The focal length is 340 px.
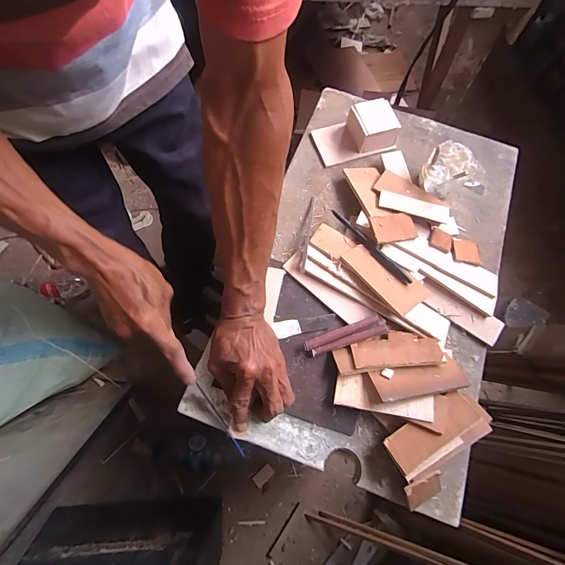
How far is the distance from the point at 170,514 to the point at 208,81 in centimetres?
92.6

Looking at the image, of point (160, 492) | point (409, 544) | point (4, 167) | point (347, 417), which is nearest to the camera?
point (4, 167)

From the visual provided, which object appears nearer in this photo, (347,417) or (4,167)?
(4,167)

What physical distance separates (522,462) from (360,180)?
659 millimetres

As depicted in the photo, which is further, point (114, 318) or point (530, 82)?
point (530, 82)

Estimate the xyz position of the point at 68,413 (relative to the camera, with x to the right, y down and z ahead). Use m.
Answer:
(-0.500, 0.306, 0.786)

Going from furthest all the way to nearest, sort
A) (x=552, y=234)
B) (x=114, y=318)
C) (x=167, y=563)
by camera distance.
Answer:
(x=552, y=234)
(x=167, y=563)
(x=114, y=318)

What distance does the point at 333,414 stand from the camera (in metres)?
0.41

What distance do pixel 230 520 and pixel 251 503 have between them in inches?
2.42

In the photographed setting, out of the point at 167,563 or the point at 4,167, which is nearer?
the point at 4,167

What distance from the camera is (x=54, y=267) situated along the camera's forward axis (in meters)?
1.04

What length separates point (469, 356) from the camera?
44.6 centimetres

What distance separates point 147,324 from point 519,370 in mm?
761

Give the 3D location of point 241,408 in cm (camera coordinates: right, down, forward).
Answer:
(-4.6, 14.2, 38.0)

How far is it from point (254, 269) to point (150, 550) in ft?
1.82

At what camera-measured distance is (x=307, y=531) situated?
2.724ft

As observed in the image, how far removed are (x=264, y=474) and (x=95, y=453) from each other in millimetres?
436

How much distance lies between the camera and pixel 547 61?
49.88 inches

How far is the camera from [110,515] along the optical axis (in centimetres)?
79.4

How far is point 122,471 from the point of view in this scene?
0.85m

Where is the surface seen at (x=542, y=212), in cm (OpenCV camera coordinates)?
(95.7, -25.8, 123.9)

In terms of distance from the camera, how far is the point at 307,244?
466 millimetres

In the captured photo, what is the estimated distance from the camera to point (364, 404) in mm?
394
